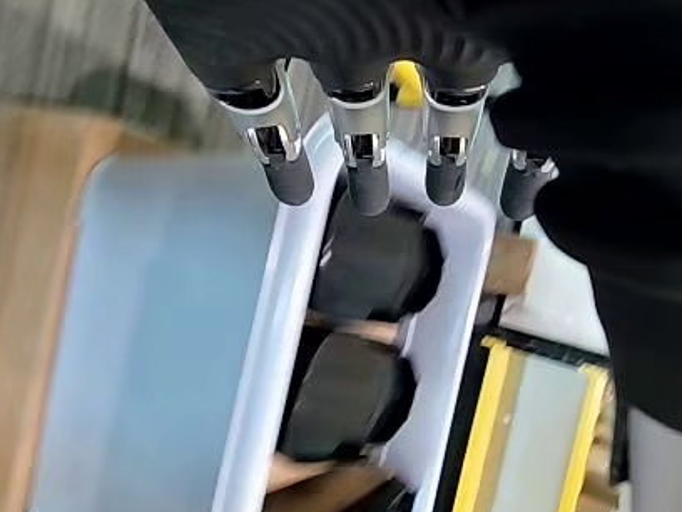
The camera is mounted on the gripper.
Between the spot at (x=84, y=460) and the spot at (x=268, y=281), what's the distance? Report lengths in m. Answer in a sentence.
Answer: Measured in 3D, the distance from the spot at (x=84, y=460) to the spot at (x=268, y=281) is 0.260 m.
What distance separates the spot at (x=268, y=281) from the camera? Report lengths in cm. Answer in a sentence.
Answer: The distance between the lens and the spot at (x=268, y=281) is 31.6 cm.
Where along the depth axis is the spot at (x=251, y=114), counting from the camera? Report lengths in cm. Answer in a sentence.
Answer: The camera sees the spot at (x=251, y=114) at a depth of 13.3 cm.
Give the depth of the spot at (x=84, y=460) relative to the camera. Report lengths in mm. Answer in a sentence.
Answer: In camera coordinates, the spot at (x=84, y=460) has a depth of 442 mm.
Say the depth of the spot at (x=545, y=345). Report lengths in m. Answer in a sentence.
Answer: The estimated depth of the spot at (x=545, y=345) from the camera is 1.601 m.
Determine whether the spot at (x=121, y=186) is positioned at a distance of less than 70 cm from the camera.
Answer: yes
